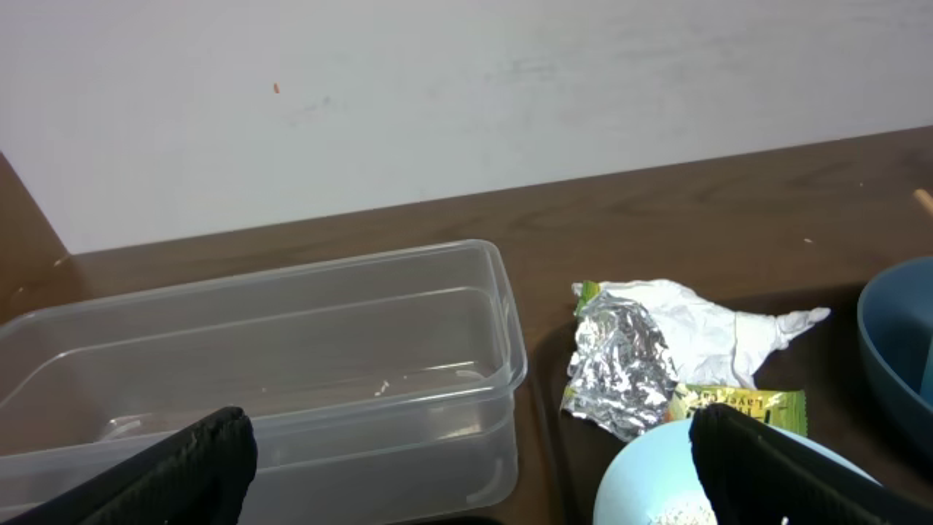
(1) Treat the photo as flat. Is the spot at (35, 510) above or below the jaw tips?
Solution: In the photo, the spot at (35, 510) is below the jaw tips.
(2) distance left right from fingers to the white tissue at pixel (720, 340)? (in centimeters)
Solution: It's 16.3 centimeters right.
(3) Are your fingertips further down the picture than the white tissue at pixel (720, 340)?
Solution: Yes.
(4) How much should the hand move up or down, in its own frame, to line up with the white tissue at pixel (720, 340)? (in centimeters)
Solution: Move the gripper 10.8 centimeters down.
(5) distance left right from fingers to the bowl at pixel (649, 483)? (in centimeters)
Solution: It's 8.5 centimeters right.
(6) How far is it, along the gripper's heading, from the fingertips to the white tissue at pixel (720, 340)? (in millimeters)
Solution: The white tissue at pixel (720, 340): 183 millimeters.
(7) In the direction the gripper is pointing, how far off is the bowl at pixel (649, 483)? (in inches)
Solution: About 3.3 inches, forward only.
